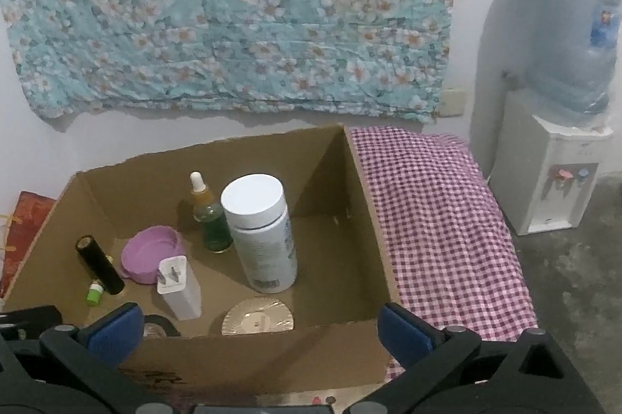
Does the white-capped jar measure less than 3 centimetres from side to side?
no
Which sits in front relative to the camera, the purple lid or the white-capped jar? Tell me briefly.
The white-capped jar, I think.
